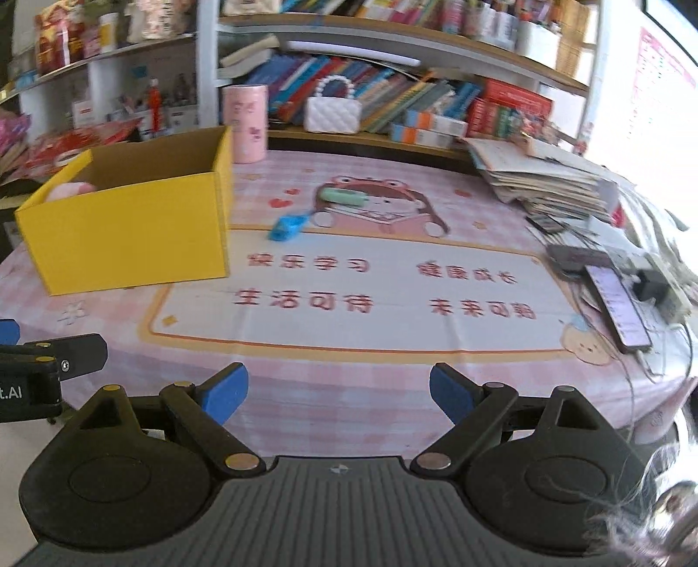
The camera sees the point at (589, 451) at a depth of 4.7 centimeters.
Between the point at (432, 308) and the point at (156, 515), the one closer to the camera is the point at (156, 515).
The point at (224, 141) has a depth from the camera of 34.6 centimeters.
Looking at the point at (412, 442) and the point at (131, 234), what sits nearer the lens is the point at (412, 442).
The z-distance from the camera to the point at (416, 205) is 52.6 centimeters.
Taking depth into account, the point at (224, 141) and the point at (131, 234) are 15.9 centimeters apart.
